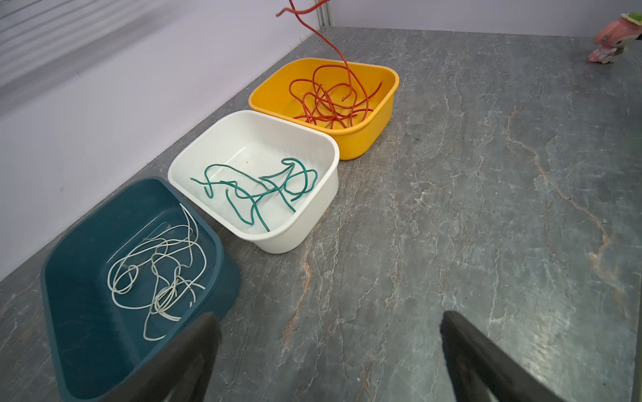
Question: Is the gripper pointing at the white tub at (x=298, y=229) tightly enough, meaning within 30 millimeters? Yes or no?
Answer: no

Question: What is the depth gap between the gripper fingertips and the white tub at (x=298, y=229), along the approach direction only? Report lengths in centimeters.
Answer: 15.7 centimeters

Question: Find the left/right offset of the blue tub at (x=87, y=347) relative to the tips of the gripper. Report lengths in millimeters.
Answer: left by 240 millimeters

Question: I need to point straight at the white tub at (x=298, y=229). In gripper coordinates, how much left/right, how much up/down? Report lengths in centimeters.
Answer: left by 2.8 centimeters, down by 6.0 centimeters

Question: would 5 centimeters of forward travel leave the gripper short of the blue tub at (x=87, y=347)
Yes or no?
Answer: yes

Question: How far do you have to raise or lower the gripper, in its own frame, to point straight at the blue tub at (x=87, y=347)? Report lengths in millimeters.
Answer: down by 143 millimeters

